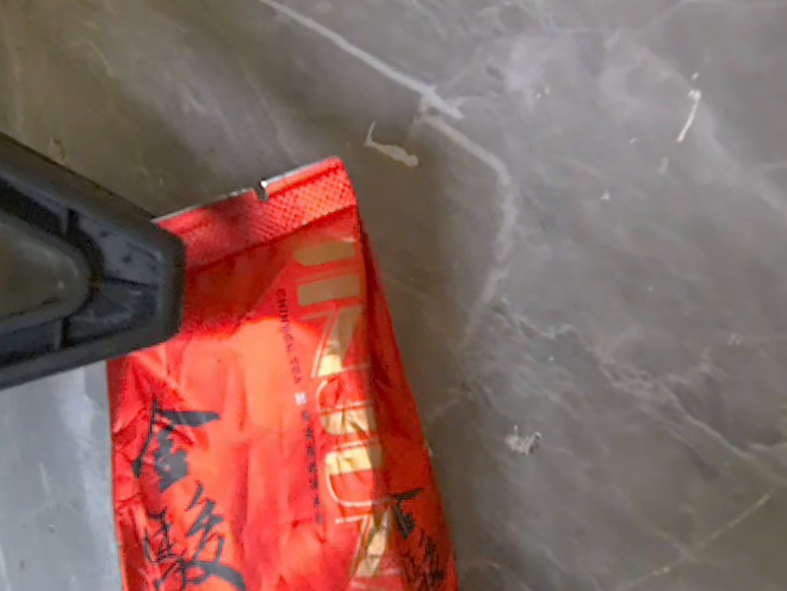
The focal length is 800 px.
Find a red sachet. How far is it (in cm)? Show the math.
Position in the image: (273, 479)
Edge pixels: (117, 523), (433, 479)
Size in the image = √((433 − 117)² + (523 − 479)²) = 319 px
Physical size ≈ 5.7 cm
Distance from the camera = focal length × physical size / size in the image = 800 × 5.7 / 319 = 14.3 cm
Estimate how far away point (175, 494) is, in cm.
14.1
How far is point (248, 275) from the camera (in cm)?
13.7
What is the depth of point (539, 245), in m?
0.153
